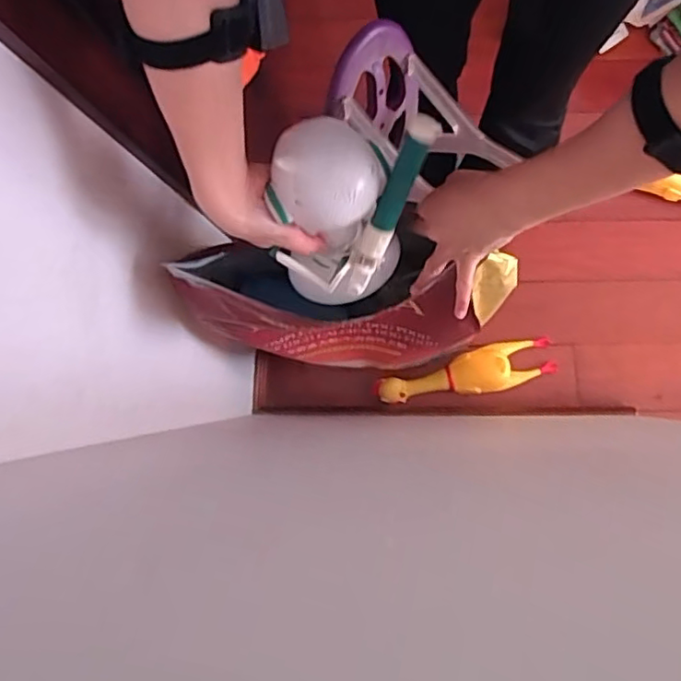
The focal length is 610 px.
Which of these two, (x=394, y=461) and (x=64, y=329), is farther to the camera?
(x=394, y=461)

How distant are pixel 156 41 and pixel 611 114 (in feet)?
0.963

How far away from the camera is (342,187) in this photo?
17.90 inches

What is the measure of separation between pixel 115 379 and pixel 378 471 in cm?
34.1

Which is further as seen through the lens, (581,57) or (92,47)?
(581,57)

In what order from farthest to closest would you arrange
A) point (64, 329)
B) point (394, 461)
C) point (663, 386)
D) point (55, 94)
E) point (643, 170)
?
point (663, 386) → point (394, 461) → point (64, 329) → point (55, 94) → point (643, 170)

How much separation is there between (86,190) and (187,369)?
1.115 ft

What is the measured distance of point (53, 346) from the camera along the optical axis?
48.8 cm

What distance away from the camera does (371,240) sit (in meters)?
0.519

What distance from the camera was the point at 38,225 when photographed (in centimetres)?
44.6

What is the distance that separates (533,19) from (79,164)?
45.0cm

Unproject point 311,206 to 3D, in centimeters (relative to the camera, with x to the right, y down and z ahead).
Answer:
(-2.1, -10.7, 45.8)

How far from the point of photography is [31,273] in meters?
0.451

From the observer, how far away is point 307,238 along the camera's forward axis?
0.530 metres

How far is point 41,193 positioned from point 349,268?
254 millimetres

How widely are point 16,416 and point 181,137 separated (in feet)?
0.726

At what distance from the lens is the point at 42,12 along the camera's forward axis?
1.319 ft

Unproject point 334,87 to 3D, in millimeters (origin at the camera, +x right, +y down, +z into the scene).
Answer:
(-6, -239, 528)

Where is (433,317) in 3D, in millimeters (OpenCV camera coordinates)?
(116, -37, 752)

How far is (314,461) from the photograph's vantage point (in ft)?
2.640

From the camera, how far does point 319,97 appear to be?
1.081m

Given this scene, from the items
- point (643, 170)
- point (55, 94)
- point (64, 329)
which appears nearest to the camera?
point (643, 170)
